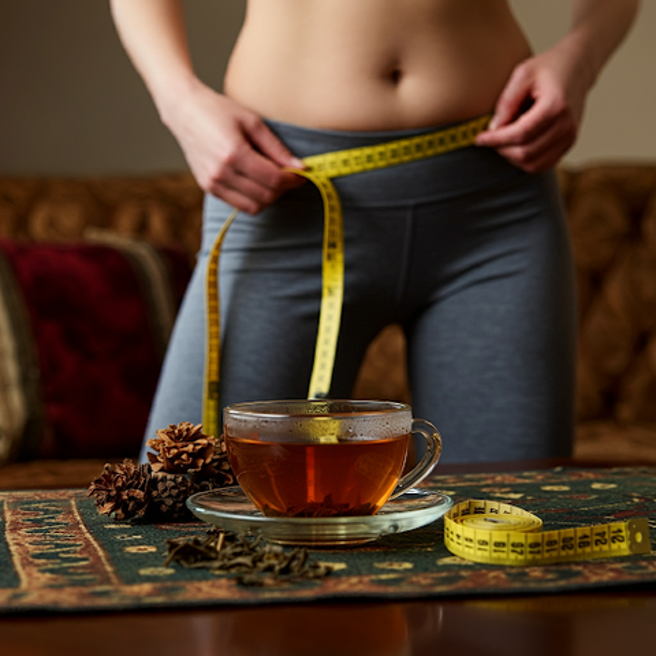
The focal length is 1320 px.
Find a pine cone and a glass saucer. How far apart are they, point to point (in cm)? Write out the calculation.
Pine cone: pixel (181, 448), depth ≈ 84.9 cm
Glass saucer: pixel (319, 526), depth ≈ 73.9 cm
Difference in the image plane ≈ 9.6 cm
Depth difference = 84.9 − 73.9 = 11.0 cm
Total distance = √(difference in the image plane² + depth difference²) = √(9.6² + 11.0²) = 14.6 cm
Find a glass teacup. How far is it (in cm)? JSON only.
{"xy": [325, 455], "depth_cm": 76.1}
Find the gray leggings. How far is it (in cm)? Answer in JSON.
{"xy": [409, 275], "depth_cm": 116.8}
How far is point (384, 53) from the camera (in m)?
1.14
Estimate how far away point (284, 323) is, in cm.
114.5
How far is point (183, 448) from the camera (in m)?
0.85
